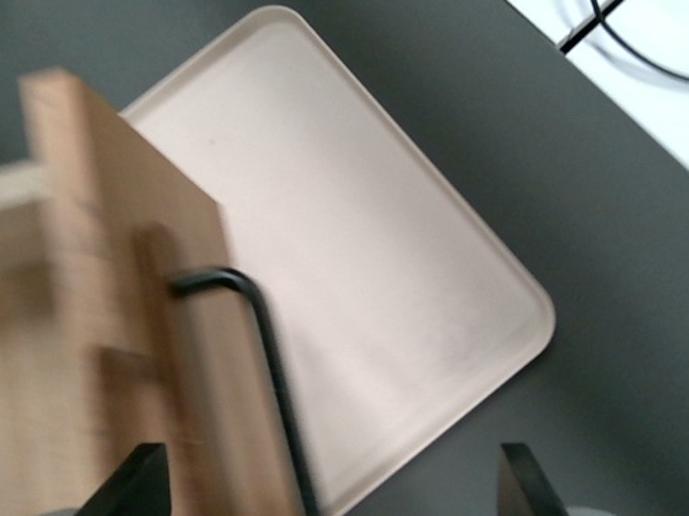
[request] Is the surface at [501, 360] more than 20 centimeters from where the picture was taken?
[reply] Yep
[request] Which one is closer up, the surface at [99, 348] or the surface at [557, 265]?
[reply] surface at [99, 348]
[request] Taking depth into account, what's the distance between the surface at [501, 360] and the surface at [102, 416]? (in cm)
[reply] 34.5
[request] Camera distance of the surface at [373, 358]? (in cm)
[reply] 45.8
[request] What's farther from the viewpoint: the surface at [563, 302] or the surface at [102, 416]?
[reply] surface at [563, 302]
[request] Depth to the surface at [491, 396], please. (in cm)
[reply] 44.0
[request] How far do you reckon the surface at [373, 358] is from the surface at [99, 348]? (in cm)
[reply] 30.8
[request] How much is the distance from the surface at [491, 396] to the surface at [563, 302]? (in cm)
[reply] 9.6
